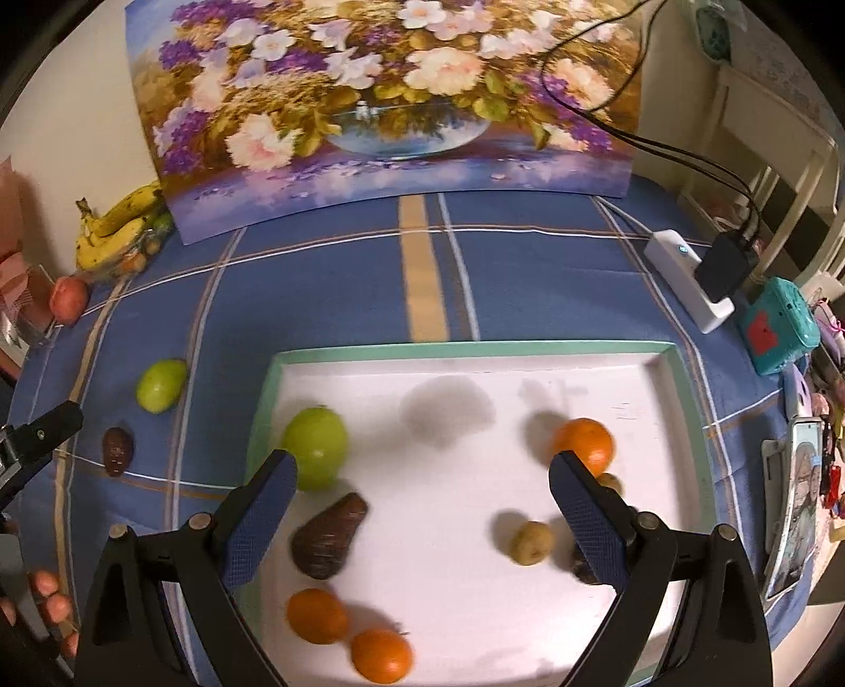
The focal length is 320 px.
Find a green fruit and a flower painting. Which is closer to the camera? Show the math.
Green fruit: at (317, 447), depth ≈ 16.4 cm
Flower painting: at (386, 101), depth ≈ 24.1 cm
Comparison: 16.4 < 24.1
Answer: green fruit
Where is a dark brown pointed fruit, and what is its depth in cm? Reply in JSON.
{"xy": [330, 537], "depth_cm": 14.7}
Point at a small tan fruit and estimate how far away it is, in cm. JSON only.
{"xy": [531, 542], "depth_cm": 14.4}
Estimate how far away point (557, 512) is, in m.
0.169
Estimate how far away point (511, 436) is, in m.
0.195
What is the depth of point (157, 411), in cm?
20.0
